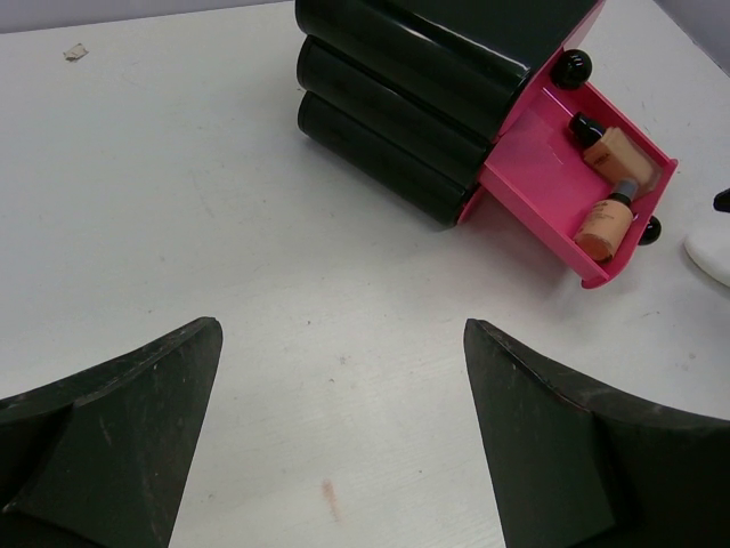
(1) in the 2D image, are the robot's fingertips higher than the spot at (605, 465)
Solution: Yes.
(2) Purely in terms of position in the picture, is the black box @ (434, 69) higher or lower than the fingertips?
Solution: Higher.
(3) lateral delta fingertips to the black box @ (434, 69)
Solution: 6.0 cm right.
